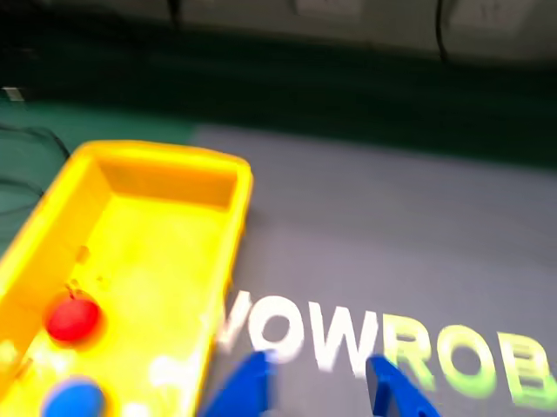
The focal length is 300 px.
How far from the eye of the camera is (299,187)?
332 mm

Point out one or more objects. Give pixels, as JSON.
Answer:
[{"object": "blue ball", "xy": [74, 401]}, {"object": "bin", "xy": [222, 252]}]

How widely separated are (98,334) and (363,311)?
214mm

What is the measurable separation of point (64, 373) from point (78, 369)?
0.034 ft

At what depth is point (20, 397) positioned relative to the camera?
21.4cm

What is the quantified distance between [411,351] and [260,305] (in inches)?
4.82

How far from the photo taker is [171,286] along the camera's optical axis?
0.262 m

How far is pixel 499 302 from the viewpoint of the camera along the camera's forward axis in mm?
253

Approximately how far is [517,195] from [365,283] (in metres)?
0.204

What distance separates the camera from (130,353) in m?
0.233

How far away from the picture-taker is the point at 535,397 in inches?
8.27

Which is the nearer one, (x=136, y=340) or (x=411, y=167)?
(x=136, y=340)

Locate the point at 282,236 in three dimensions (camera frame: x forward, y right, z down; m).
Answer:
(0.297, 0.005, 0.024)

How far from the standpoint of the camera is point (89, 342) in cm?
23.7

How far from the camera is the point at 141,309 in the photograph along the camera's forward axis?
251mm

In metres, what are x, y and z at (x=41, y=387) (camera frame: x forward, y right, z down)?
(0.218, -0.173, 0.129)
